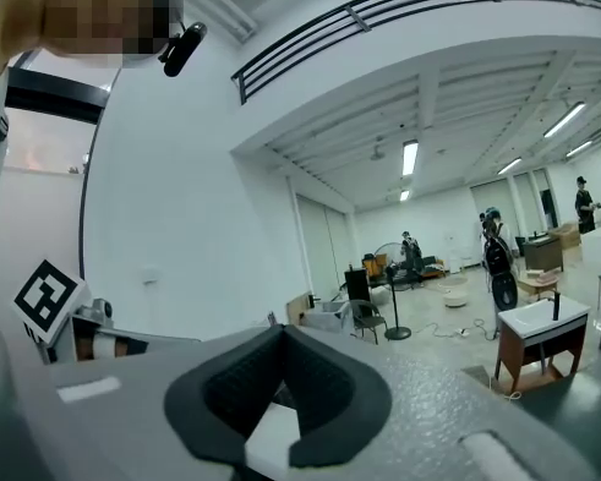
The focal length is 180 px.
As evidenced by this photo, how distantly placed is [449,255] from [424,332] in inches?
131.93

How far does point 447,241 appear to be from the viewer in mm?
4610

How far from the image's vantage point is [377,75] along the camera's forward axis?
103.4 centimetres

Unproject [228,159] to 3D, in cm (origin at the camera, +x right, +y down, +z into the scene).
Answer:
(-69.8, -79.7, 164.7)

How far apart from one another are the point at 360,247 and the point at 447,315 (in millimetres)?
3411

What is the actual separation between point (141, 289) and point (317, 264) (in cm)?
276.3

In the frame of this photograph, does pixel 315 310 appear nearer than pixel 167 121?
No

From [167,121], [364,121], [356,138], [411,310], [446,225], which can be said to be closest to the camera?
[167,121]

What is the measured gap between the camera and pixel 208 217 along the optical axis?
1348 mm

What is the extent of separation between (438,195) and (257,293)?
5.711 metres

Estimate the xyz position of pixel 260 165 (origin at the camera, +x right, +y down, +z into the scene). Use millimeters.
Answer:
(-480, -908, 2118)

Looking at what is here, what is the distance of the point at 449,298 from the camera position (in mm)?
2947

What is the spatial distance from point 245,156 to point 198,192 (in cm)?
82.9

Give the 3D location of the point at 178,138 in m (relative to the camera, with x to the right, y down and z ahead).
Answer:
(-0.954, -0.810, 1.172)

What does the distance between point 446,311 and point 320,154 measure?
133.96 inches

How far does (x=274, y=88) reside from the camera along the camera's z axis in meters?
1.414

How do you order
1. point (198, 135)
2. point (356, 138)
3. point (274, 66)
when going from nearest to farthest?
point (198, 135) < point (274, 66) < point (356, 138)

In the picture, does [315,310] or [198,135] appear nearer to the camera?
[198,135]

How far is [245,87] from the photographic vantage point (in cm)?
180.8

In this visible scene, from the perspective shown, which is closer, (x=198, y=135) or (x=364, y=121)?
(x=198, y=135)

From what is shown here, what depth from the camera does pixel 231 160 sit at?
5.540 feet

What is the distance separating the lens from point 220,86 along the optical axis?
169.7 cm

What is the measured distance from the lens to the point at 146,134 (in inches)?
36.98
